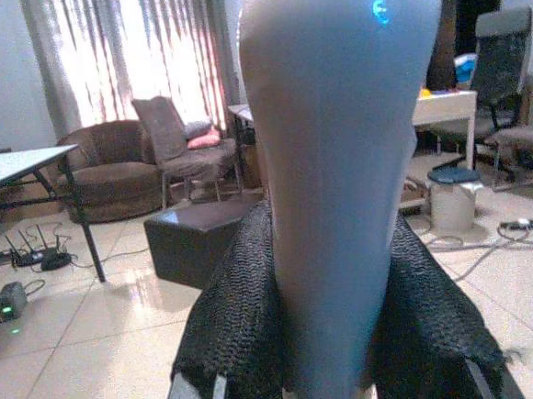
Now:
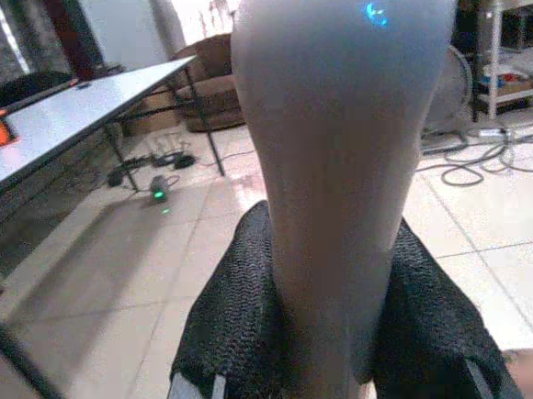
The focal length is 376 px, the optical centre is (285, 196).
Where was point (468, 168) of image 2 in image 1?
hidden
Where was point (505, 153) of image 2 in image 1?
hidden
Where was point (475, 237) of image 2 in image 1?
hidden
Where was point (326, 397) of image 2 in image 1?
on the gripper
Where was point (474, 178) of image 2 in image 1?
hidden
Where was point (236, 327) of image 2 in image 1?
on the gripper
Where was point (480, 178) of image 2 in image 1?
hidden
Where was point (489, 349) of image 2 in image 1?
on the gripper
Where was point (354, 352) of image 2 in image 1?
on the gripper
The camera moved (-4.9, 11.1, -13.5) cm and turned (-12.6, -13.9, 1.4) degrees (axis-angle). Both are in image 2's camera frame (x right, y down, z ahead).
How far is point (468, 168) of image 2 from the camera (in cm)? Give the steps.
Same point in image 1: hidden, so can't triangulate
Depth by eye ≈ 150.0 cm
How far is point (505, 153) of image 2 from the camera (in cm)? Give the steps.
Same point in image 1: hidden, so can't triangulate
Depth by eye ≈ 152.8 cm
